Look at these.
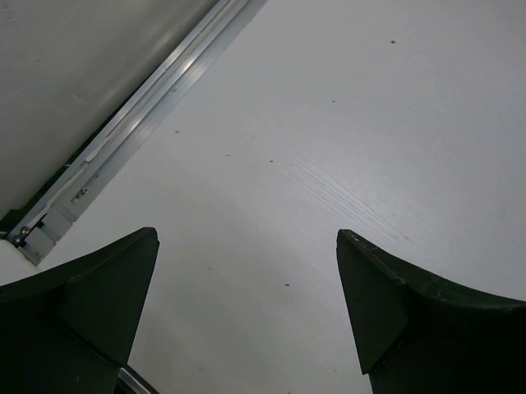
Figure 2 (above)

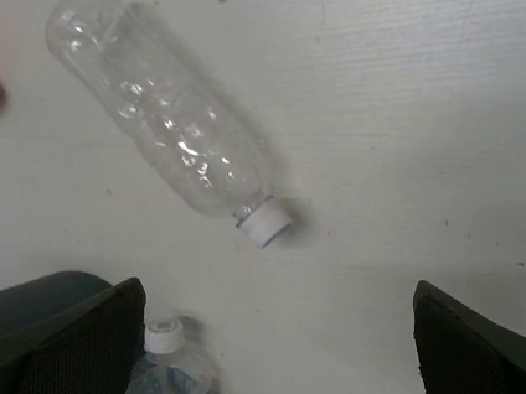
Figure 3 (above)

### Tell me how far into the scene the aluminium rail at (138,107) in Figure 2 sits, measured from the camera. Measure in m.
0.404

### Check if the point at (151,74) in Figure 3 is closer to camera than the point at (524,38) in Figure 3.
no

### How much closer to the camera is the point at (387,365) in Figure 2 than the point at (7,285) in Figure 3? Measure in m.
0.428

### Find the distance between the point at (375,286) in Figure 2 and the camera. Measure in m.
0.099

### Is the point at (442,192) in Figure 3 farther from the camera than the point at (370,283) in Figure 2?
yes

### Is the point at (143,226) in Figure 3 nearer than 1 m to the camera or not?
yes

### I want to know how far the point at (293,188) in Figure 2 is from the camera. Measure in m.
0.364

